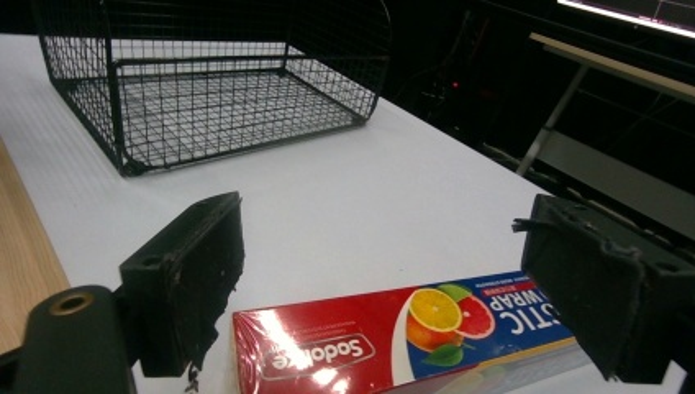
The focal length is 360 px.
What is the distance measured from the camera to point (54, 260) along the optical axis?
232 millimetres

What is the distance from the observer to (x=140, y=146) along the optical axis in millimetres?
339

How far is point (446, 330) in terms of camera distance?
0.624 ft

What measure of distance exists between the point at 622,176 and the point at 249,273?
1944mm

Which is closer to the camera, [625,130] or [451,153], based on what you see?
[451,153]

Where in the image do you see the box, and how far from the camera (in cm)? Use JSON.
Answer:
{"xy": [394, 334], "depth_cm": 18.0}

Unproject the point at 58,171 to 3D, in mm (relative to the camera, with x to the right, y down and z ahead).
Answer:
(-236, -20, 289)

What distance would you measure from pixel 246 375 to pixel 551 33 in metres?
1.35

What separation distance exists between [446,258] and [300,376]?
20.4 cm

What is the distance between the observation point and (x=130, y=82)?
1.435ft

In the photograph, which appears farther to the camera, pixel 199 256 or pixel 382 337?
pixel 382 337

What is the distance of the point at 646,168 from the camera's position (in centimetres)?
161.1

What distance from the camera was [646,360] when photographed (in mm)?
63

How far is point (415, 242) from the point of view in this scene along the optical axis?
0.33 m

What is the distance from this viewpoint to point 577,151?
1.76 meters

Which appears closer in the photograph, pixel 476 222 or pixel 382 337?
pixel 382 337

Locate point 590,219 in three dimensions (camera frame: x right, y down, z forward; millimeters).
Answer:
(53, 5, 77)

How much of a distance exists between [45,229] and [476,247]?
35.0 centimetres
